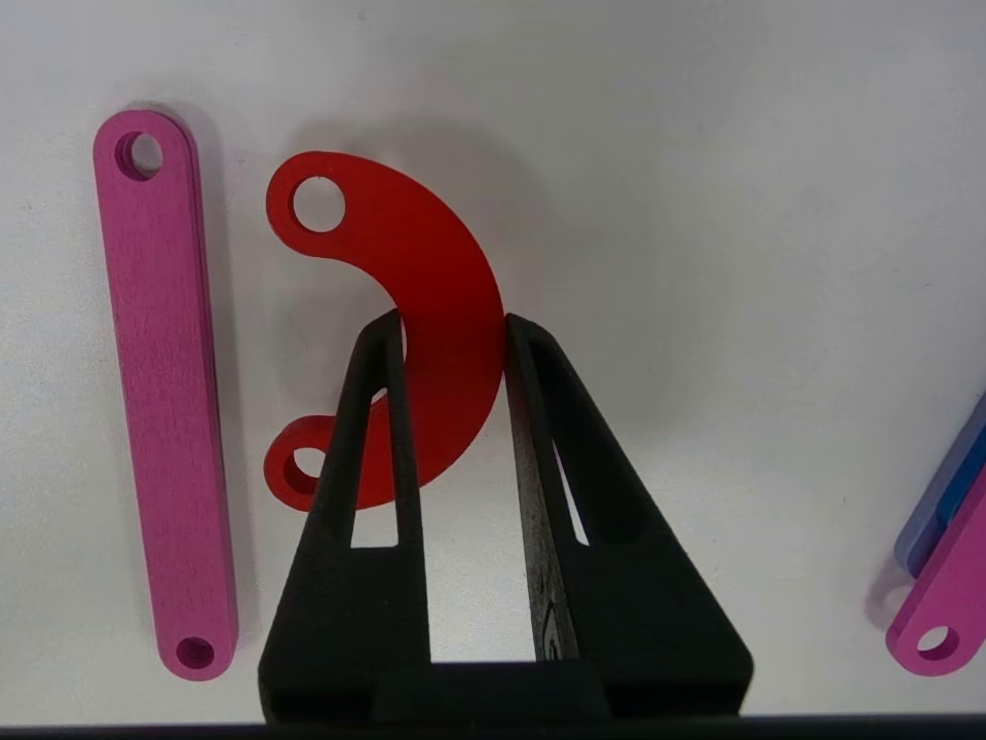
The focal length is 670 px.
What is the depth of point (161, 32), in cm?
12.6
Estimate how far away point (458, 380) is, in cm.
12.7
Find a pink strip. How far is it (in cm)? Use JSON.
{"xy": [163, 390], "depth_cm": 14.0}
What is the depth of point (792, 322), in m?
0.143
